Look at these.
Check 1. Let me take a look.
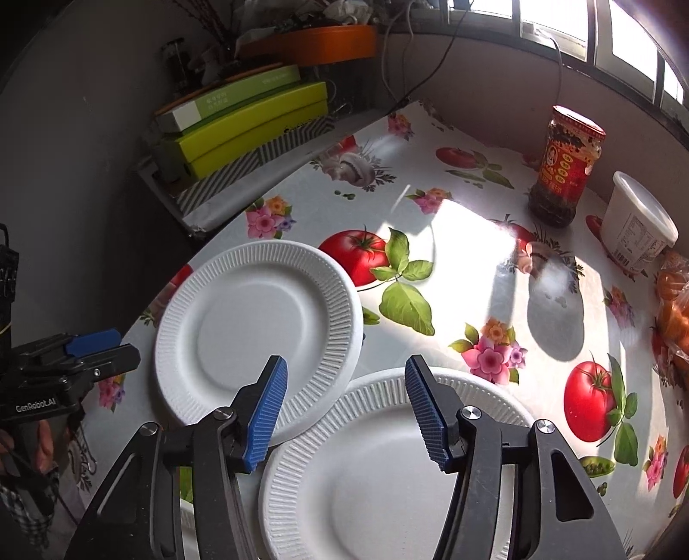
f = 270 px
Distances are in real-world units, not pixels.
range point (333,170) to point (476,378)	0.272 m
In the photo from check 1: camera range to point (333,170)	0.299 m
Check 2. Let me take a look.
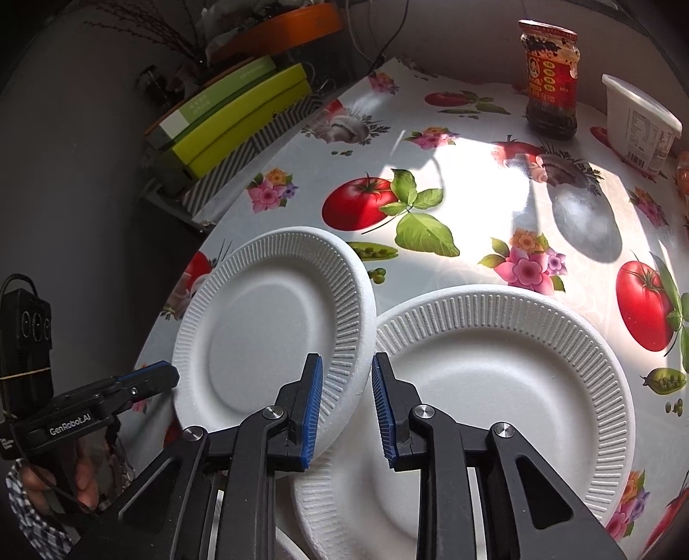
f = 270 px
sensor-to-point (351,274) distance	0.143 m
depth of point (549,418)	0.091 m
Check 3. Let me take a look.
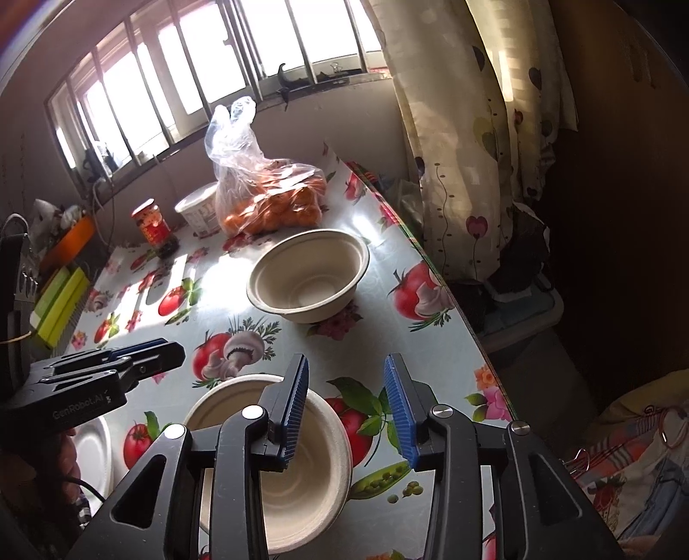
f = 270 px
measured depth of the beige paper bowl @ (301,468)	0.165 m
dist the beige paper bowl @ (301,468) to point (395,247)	0.259 m
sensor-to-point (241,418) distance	0.073 m
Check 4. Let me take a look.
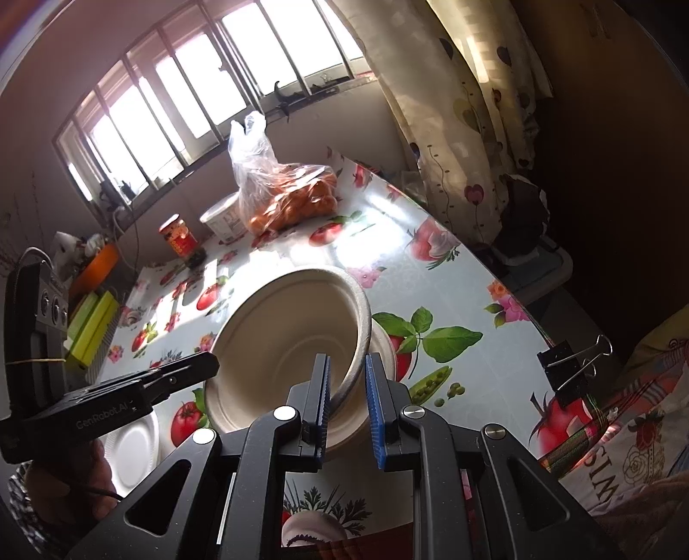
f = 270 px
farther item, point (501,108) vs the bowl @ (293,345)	Point (501,108)
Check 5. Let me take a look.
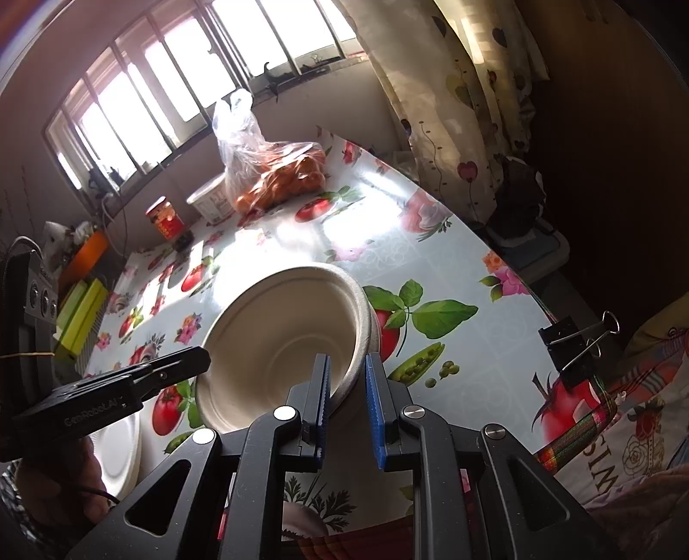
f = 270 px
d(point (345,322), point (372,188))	0.269 m
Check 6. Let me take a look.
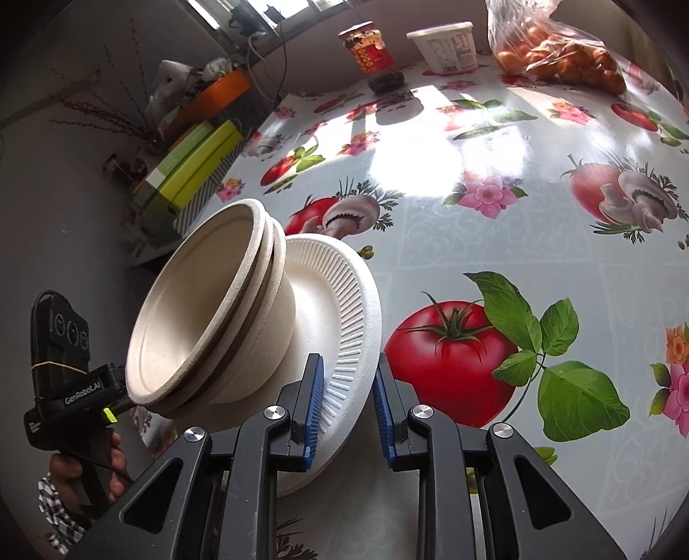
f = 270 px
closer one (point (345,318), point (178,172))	Point (345,318)
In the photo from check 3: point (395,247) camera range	0.316 m
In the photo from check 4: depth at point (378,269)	0.317 m
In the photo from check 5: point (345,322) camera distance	0.172 m
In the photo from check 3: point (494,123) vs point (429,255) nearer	Point (494,123)
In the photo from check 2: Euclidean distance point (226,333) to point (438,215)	0.180 m
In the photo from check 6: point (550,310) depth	0.099 m
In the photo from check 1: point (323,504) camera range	0.120 m
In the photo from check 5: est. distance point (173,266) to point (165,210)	0.138 m
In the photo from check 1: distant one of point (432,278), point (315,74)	Point (315,74)
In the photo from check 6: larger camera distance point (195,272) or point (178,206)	Point (178,206)
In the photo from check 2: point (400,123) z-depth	0.273 m
